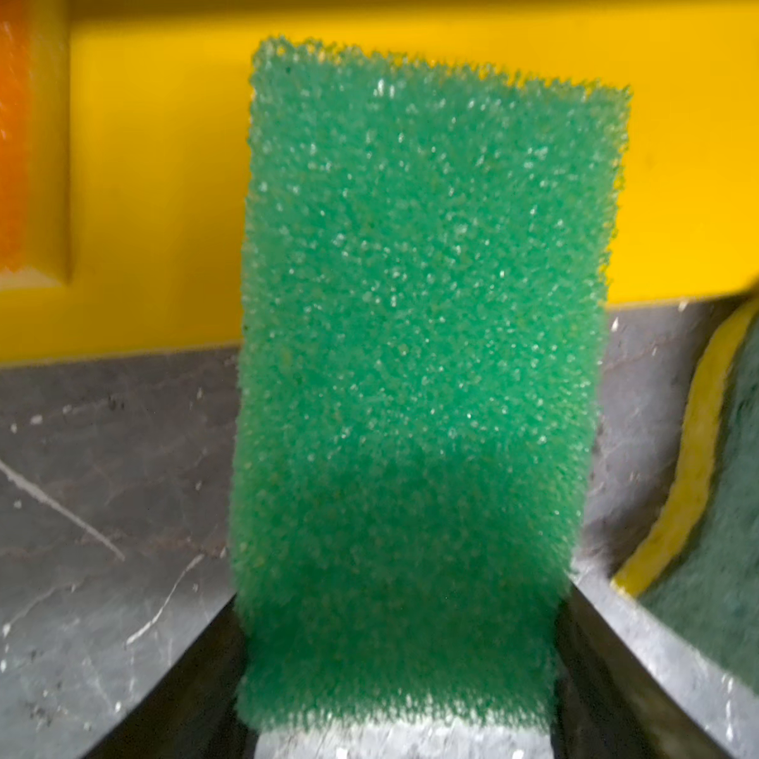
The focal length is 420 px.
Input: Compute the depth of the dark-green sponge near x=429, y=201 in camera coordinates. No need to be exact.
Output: 7 centimeters.
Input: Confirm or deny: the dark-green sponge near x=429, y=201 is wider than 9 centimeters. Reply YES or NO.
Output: NO.
